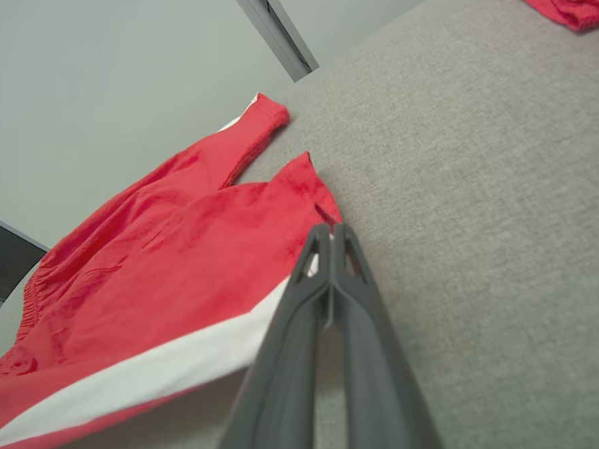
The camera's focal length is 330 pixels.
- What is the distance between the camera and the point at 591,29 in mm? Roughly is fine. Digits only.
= 158
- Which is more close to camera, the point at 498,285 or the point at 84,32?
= point at 498,285
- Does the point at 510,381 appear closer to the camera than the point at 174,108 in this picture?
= Yep.
